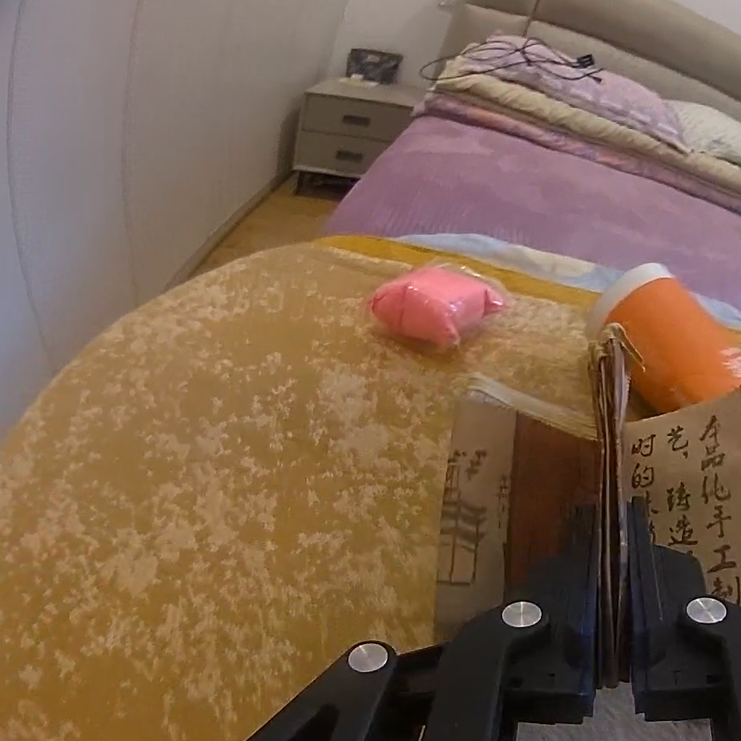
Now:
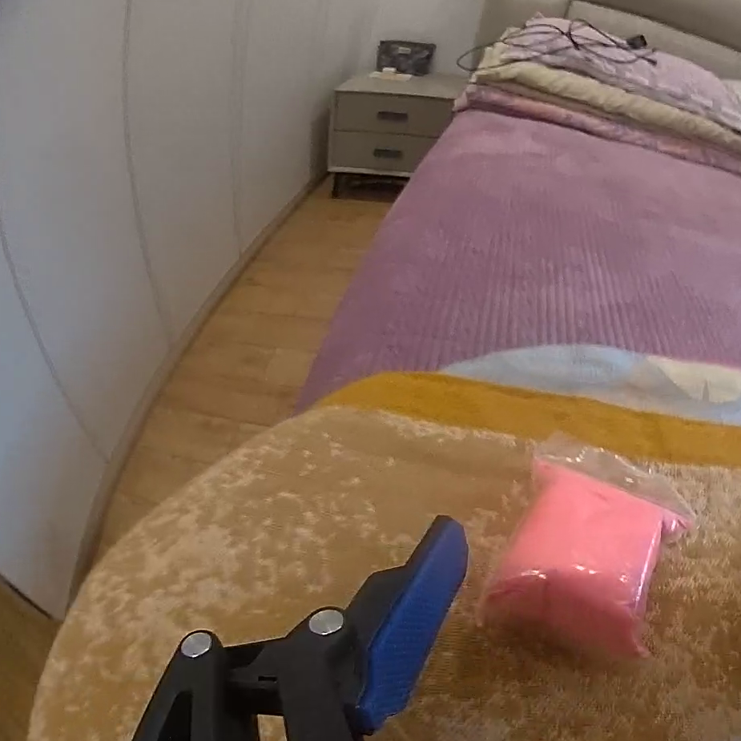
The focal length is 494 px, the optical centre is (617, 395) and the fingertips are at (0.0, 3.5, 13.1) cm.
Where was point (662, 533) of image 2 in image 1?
[486, 299]
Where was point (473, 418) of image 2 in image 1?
[386, 255]
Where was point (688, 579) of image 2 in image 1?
[506, 340]
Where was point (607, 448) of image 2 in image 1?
[464, 268]
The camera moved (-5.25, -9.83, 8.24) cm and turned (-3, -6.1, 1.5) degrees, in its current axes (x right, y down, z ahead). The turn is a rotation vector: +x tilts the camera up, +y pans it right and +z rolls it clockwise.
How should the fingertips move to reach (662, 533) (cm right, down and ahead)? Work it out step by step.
Match in image 1: (486, 299)
Lens distortion: small
With the camera's turn undone = (486, 299) rotated by (3, 6.1, -1.5) degrees = (537, 277)
Shift in y = 277 - 533 = -256 px
Pixels from centre = 277 - 395 = -118 px
Depth = (focal length × move down - pixels from centre × move ahead) / shift = (494 × (-9.83) - (-118) × 8.24) / (-256) = (-4856.02 - (-972.32)) / (-256) = -3883.7 / (-256) = 15.2 cm
Right of the camera ≈ 1.4 cm
Down from the camera ≈ 4.4 cm
From the fingertips = (right, down, depth) - fingertips = (1.4, 4.4, 15.2) - (0.0, 3.5, 13.1) = (1.4, 0.9, 2.1) cm
Is that point where the fingertips would close? no
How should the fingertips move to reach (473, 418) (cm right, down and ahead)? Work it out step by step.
Match in image 1: (386, 255)
Lens distortion: too large to triangulate
Depth ≈ 17.6 cm
Right of the camera ≈ -5.3 cm
Down from the camera ≈ 0.8 cm
From the fingertips = (right, down, depth) - fingertips = (-5.3, 0.8, 17.6) - (0.0, 3.5, 13.1) = (-5.3, -2.7, 4.5) cm
Is that point where the fingertips would close? no
